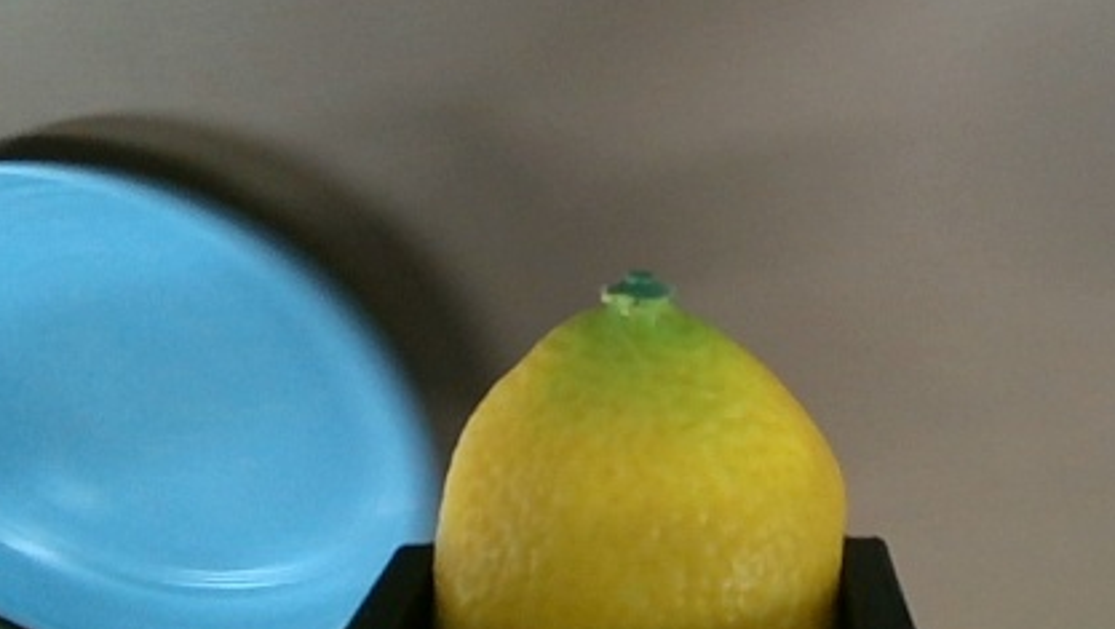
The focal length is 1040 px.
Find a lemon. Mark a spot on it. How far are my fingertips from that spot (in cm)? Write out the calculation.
Where the fingertips would meet: pixel (641, 579), depth ≈ 16.4 cm
Lemon: pixel (640, 525), depth ≈ 12.5 cm
Forward = object depth − fingertip depth = 12.5 − 16.4 = -3.9 cm
Right of the fingertips ≈ 0.2 cm
Down from the fingertips ≈ -2.1 cm
Distance = √(forward² + right² + down²) = √((-3.9)² + 0.2² + (-2.1)²) = 4.4 cm
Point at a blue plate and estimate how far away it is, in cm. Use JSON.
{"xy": [135, 432], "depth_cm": 33.8}
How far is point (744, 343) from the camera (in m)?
0.31
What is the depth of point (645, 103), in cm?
28.0
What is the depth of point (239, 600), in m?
0.36
